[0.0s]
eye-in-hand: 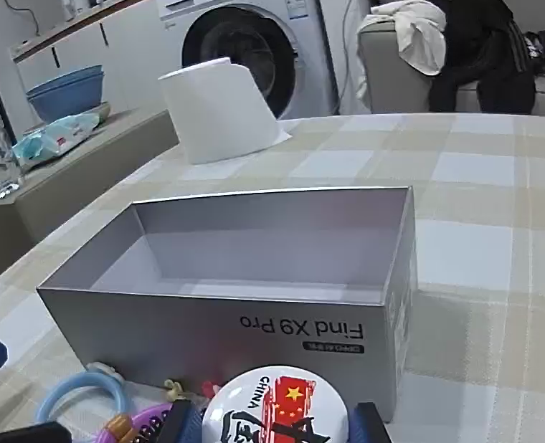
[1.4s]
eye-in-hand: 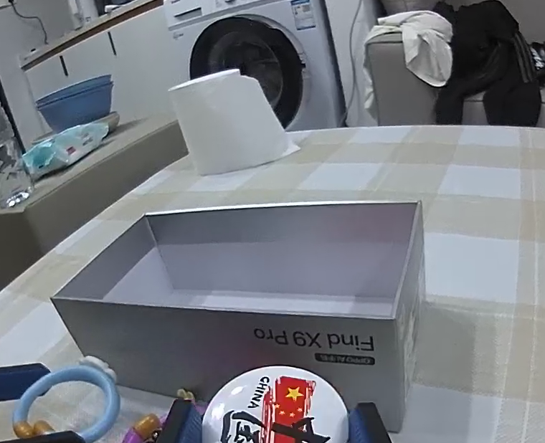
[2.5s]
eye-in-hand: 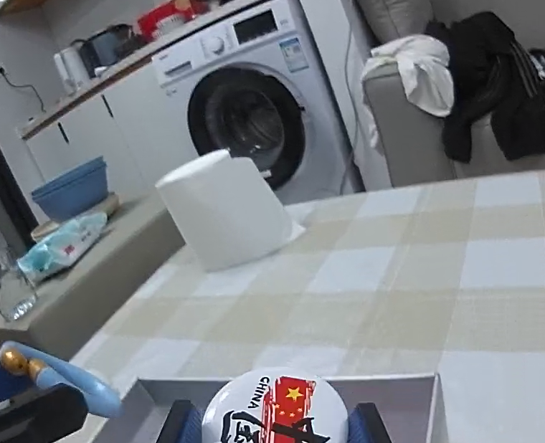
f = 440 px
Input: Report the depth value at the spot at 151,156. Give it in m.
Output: 1.87
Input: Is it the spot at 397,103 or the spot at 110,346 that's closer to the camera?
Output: spot at 110,346
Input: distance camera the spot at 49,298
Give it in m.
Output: 0.53
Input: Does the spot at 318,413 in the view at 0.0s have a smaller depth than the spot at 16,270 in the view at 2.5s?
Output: Yes.
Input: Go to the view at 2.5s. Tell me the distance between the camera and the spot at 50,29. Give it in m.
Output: 2.36
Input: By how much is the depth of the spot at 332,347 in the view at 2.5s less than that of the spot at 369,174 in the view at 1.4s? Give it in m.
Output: 0.13
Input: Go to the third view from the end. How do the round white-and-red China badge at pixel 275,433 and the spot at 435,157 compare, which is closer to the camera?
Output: round white-and-red China badge at pixel 275,433
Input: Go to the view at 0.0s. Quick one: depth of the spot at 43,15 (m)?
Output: 2.18
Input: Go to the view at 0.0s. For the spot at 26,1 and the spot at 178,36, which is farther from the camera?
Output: spot at 26,1
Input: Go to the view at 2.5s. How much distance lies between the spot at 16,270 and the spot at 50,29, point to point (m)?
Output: 2.48
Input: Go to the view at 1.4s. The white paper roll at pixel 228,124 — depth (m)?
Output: 0.53
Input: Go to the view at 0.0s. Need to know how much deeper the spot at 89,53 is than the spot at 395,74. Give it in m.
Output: 0.73
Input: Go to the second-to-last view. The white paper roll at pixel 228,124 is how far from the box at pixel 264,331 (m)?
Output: 0.40
